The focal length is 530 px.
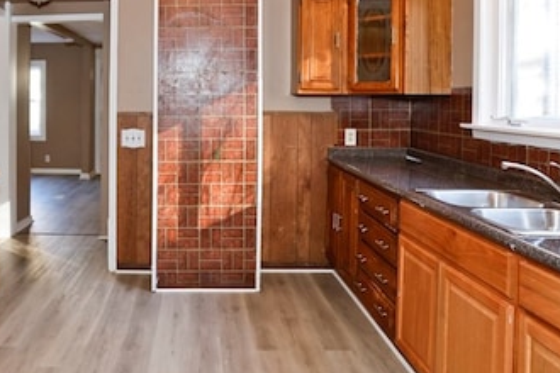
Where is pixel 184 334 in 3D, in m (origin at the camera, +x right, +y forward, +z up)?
(-0.55, 3.01, -0.84)

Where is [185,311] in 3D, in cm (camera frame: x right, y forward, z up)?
(-61, 335, -78)

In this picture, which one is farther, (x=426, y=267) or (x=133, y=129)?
(x=133, y=129)

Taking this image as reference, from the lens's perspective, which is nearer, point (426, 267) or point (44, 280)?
point (426, 267)

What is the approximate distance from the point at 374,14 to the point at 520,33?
904mm

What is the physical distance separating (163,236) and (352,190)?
4.29 ft

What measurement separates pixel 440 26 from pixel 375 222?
1.38 m

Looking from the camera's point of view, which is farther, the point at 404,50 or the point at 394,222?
the point at 404,50

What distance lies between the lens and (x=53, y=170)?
9.29 m

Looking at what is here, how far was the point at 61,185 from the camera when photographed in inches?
317

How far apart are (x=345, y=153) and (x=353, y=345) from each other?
1536 millimetres

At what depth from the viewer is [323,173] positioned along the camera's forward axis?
13.5 feet

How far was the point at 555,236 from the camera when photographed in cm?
188

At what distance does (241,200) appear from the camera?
147 inches

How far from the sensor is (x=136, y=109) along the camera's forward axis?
3.87 meters

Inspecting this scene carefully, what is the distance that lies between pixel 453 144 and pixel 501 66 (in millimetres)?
572

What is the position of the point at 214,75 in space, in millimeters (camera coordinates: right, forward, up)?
(-458, 3590, 774)

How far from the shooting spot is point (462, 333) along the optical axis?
2178 mm

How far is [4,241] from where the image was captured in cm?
462

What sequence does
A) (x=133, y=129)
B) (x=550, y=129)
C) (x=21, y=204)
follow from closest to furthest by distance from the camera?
(x=550, y=129)
(x=133, y=129)
(x=21, y=204)

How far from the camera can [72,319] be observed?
3097 millimetres

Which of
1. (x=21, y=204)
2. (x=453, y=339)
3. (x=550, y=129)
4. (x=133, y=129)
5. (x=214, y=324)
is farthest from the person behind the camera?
(x=21, y=204)

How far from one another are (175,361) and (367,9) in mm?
2551
